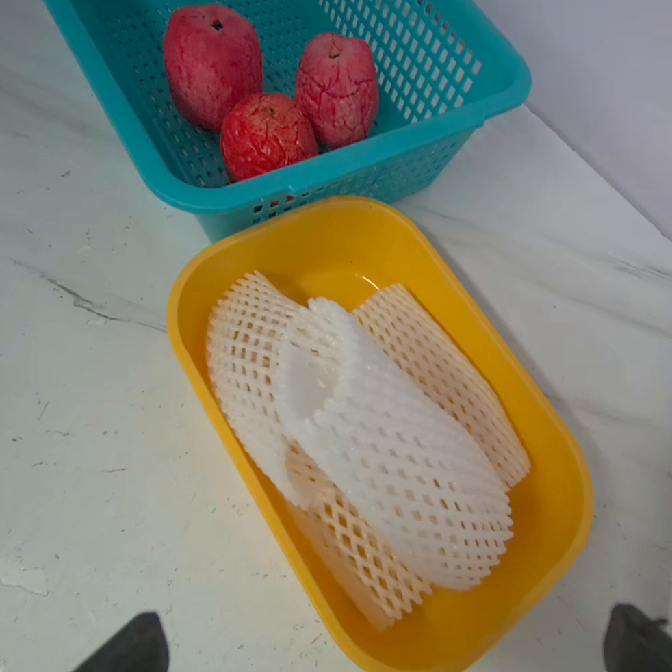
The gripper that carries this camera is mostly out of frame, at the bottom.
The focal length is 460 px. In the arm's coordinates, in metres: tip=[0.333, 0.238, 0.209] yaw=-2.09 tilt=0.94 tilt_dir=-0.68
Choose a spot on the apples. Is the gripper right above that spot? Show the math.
Apples: at (268, 137)
Going straight down, the gripper lands at: (321, 623)
Error right in the picture: about -0.054 m
Error up in the picture: about 0.268 m
Picture right, in the arm's axes = (cos(yaw), sin(yaw)) = (cos(-2.09), sin(-2.09)) = (-0.496, -0.868)
Picture up, in the arm's axes = (-sin(yaw), cos(yaw)) = (0.868, -0.496)
Move = error right * picture right + error up * picture up = -0.054 * (-0.496, -0.868) + 0.268 * (0.868, -0.496) = (0.259, -0.086) m
Goal = tip + move = (0.333, 0.238) + (0.259, -0.086) = (0.592, 0.152) m
Distance to move = sqrt(0.259^2 + (-0.086)^2) = 0.273 m
Lined up (within 0.02 m)? 0.273 >= 0.02, so no
